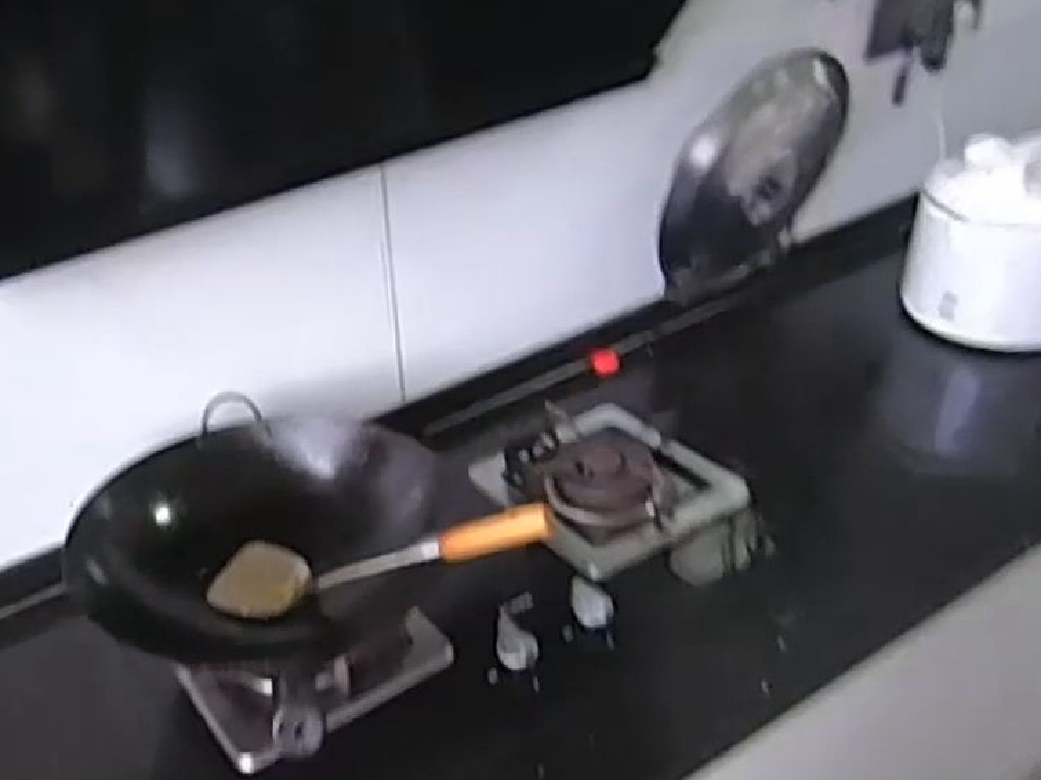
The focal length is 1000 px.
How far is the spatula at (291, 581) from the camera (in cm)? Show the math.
Edges: (206, 590), (548, 540)
Actual span ≈ 31.5 cm
Span in pixels = sqrt((548 - 206)^2 + (590 - 540)^2) = 346 px
Distance = focal length * actual span / span in pixels = 1000 * 31.5 / 346 = 91.0 cm
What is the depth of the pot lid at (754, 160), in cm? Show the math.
Edges: (820, 49), (672, 300)
Actual span ≈ 40.7 cm
Span in pixels = sqrt((820 - 672)^2 + (300 - 49)^2) = 291 px
Distance = focal length * actual span / span in pixels = 1000 * 40.7 / 291 = 139.9 cm
